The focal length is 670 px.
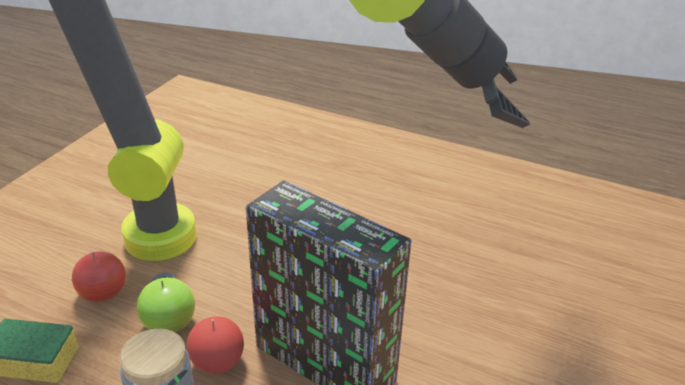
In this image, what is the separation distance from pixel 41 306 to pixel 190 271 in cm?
19.2

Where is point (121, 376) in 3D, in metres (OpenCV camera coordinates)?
(-0.210, 0.175, 0.640)

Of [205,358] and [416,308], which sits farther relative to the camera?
[416,308]

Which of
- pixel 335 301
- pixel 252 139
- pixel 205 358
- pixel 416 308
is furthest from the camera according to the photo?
pixel 252 139

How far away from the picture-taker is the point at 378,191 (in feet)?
3.58

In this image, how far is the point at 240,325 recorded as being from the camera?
33.33 inches

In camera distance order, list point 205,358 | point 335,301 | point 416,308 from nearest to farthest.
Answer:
1. point 335,301
2. point 205,358
3. point 416,308

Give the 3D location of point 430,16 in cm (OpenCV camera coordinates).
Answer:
(8.5, -17.2, 65.6)

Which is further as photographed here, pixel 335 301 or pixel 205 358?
pixel 205 358

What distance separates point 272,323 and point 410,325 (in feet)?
0.61

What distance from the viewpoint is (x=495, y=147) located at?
2723 mm

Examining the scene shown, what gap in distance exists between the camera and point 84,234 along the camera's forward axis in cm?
98.5

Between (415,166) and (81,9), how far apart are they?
59.8 cm

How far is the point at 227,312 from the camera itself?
2.836 feet

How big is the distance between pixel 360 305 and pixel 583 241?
484mm

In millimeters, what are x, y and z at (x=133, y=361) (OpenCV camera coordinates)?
(-196, 159, 631)

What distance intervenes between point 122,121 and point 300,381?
1.259 ft

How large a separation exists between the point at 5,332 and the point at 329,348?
0.38 meters

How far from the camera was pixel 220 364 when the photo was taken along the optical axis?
2.476 ft

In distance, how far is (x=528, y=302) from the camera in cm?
89.0

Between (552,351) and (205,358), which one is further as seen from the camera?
(552,351)

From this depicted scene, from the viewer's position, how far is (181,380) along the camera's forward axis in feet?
2.10

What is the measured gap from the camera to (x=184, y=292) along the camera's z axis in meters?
0.81
